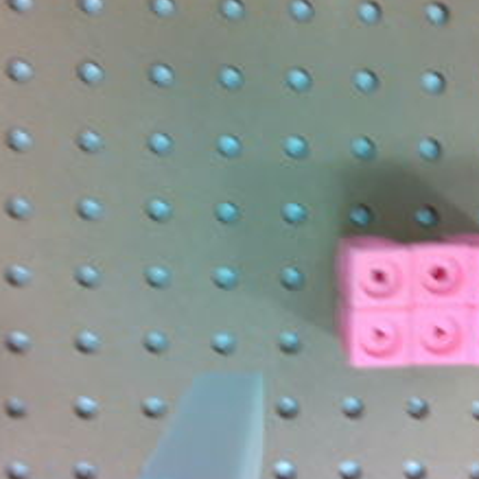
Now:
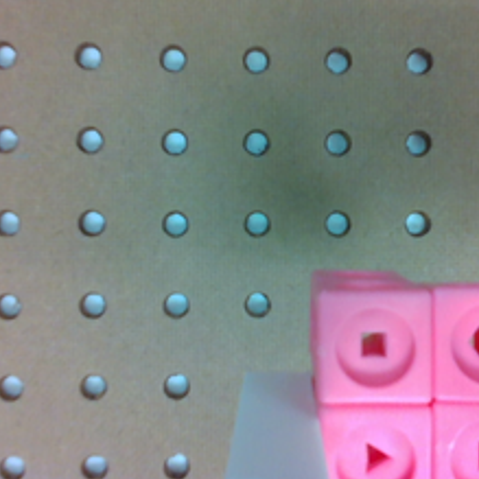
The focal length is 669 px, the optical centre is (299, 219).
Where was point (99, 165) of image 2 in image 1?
[167, 164]
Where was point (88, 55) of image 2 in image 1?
[161, 74]
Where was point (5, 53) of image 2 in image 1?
[92, 71]
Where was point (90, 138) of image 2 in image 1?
[160, 142]
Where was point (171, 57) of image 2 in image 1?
[228, 76]
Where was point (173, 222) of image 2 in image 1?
[225, 211]
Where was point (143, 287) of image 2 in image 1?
[201, 264]
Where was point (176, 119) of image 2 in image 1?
[230, 127]
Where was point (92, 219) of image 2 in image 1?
[160, 208]
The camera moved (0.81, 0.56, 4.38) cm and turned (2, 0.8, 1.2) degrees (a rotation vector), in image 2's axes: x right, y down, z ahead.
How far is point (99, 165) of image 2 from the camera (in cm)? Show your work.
Same point in image 1: (167, 164)
Lens distortion: small
Corrected for the turn = (167, 164) rotated by (-2, -0.8, -1.2) degrees = (157, 190)
Shift in x = 157 - 99 = 58 px
Pixels from centre = 157 - 299 = -142 px
Depth = (focal length * move right - pixels from centre * move ahead) / shift = (669 * 0.81 - (-142) * 4.38) / 58 = (541.89 - (-621.96)) / 58 = 1163.85 / 58 = 20.1 cm
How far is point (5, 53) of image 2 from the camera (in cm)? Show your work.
Same point in image 1: (92, 71)
Lens distortion: small
Corrected for the turn = (92, 71) rotated by (-2, -0.8, -1.2) degrees = (80, 99)
Shift in x = 80 - 5 = 75 px
Pixels from centre = 80 - 299 = -219 px
Depth = (focal length * move right - pixels from centre * move ahead) / shift = (669 * 0.81 - (-219) * 4.38) / 75 = (541.89 - (-959.22)) / 75 = 1501.11 / 75 = 20.0 cm
